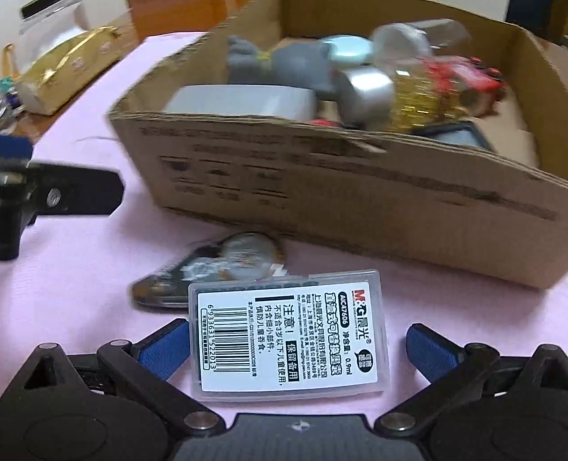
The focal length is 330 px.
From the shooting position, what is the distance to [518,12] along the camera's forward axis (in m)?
2.252

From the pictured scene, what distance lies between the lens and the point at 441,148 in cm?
10.2

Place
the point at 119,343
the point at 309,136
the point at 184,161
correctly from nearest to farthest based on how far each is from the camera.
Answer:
the point at 119,343 < the point at 309,136 < the point at 184,161

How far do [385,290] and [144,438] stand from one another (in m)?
0.135

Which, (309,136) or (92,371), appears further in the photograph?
(309,136)

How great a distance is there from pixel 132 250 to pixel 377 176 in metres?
0.148

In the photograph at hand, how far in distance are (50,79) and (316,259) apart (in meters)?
0.379

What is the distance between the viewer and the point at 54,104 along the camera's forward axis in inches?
12.40

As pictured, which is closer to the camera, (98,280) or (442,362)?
(442,362)

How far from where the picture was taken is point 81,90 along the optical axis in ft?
1.129

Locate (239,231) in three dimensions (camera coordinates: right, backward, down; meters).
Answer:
(-0.025, -0.186, 0.001)

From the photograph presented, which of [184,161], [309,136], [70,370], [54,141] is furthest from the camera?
[54,141]

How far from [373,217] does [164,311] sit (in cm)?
11.5

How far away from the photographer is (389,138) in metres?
0.108

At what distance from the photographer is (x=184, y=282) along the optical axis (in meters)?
0.162

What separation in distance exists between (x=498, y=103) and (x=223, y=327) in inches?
10.71

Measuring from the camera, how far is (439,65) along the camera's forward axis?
0.558 ft

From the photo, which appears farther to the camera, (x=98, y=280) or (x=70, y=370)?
(x=98, y=280)

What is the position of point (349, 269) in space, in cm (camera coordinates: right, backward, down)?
(3.3, -16.8, 2.0)

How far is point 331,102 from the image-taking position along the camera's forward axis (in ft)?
0.744

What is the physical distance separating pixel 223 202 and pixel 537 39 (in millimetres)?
599

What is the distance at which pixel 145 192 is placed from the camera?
0.704ft

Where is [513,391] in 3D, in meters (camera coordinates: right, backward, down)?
(0.053, -0.057, 0.037)
